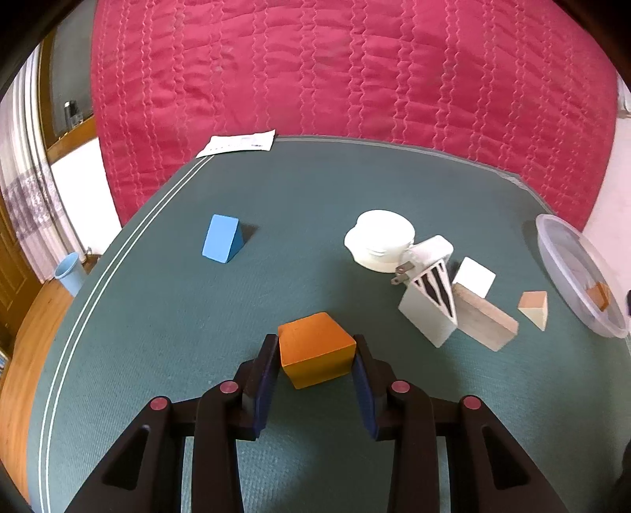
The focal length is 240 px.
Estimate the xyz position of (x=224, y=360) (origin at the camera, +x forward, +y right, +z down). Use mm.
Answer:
(136, -57, 52)

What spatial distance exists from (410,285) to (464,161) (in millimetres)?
473

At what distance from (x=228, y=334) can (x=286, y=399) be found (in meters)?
0.06

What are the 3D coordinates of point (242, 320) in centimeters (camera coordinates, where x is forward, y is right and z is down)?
(15.6, -5.0, 2.9)

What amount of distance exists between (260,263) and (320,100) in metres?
0.41

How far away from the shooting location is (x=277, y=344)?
0.354ft

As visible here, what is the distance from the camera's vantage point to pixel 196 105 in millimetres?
396

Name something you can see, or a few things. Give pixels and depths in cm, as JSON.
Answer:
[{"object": "orange wedge block", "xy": [314, 347], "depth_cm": 10.1}, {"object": "white cube", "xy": [473, 277], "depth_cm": 15.8}, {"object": "wooden plank", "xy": [483, 320], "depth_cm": 13.2}, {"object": "white plug adapter", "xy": [428, 257], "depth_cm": 16.2}, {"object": "white round lid", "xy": [381, 241], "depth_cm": 18.1}, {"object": "white striped block", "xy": [430, 306], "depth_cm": 13.5}]

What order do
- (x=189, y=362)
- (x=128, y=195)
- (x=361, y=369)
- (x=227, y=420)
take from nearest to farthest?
(x=227, y=420), (x=361, y=369), (x=189, y=362), (x=128, y=195)

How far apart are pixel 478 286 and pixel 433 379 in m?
0.08

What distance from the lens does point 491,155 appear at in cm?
42.8

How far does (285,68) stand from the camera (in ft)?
1.16

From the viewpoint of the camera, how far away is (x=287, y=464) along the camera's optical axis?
0.10m

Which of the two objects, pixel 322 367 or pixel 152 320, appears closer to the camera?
pixel 322 367

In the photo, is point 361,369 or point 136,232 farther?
point 136,232

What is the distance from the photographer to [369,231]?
188 mm

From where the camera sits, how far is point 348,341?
10.1cm

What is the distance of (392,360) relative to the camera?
139 mm
